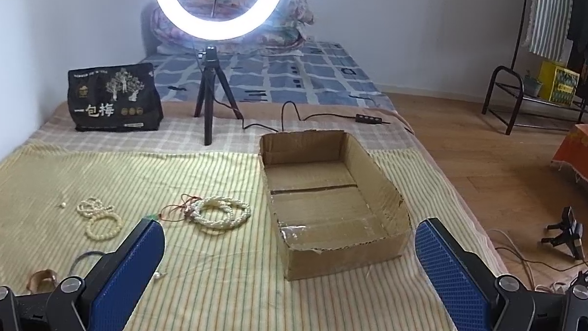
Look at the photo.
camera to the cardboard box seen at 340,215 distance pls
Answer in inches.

Somewhere near 17.3 in.

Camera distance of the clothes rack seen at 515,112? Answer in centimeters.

Around 145.4 cm.

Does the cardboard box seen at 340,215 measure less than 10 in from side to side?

yes

